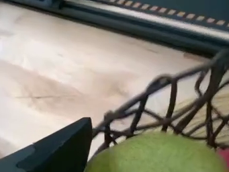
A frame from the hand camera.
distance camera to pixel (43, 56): 328mm.
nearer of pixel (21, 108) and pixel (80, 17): Pixel (21, 108).
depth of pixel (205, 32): 269mm.
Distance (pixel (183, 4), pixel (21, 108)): 264mm.
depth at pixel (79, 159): 93mm.
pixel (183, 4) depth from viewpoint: 312mm.
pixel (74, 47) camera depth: 322mm.
